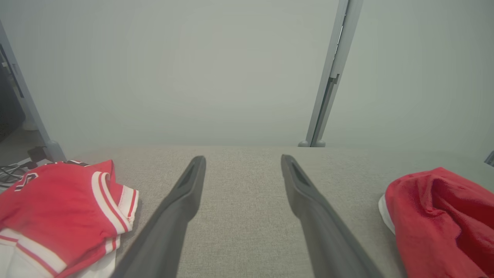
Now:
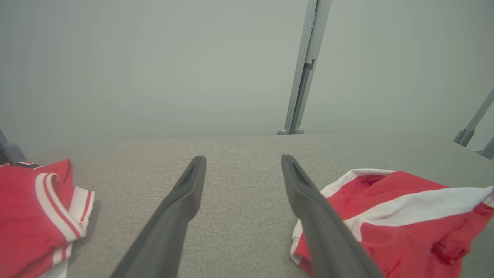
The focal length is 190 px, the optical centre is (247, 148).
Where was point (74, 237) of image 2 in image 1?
[123, 230]
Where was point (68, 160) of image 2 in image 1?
[111, 161]
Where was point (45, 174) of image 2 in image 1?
[100, 173]
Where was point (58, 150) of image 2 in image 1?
[100, 151]
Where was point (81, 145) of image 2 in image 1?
[121, 147]
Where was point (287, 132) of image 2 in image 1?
[308, 144]
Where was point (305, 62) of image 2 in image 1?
[330, 77]
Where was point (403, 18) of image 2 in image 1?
[431, 35]
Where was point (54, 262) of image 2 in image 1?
[107, 251]
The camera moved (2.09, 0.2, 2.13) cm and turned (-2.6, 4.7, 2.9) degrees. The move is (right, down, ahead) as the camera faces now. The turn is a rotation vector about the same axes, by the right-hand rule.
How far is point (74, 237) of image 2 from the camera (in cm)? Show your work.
Same point in image 1: (123, 230)
Lens distortion: too large to triangulate
Depth ≈ 18.3 cm
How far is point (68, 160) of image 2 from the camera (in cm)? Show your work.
Same point in image 1: (111, 161)
Lens distortion: too large to triangulate
Depth ≈ 30.4 cm
